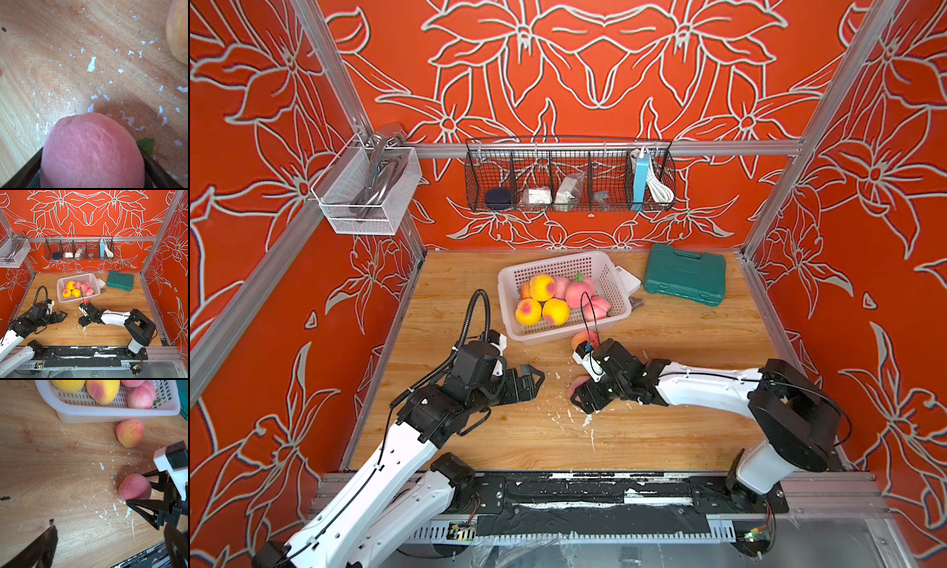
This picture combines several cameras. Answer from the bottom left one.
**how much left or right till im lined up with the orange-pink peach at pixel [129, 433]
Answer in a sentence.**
The lateral move that lines the hand up with the orange-pink peach at pixel [129, 433] is 56 millimetres to the right.

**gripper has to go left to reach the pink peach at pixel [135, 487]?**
no

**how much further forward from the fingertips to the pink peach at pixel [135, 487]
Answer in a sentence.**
The approach depth from the fingertips to the pink peach at pixel [135, 487] is about 130 millimetres.

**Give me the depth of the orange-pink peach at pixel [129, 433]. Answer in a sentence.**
The orange-pink peach at pixel [129, 433] sits 257 millimetres from the camera.

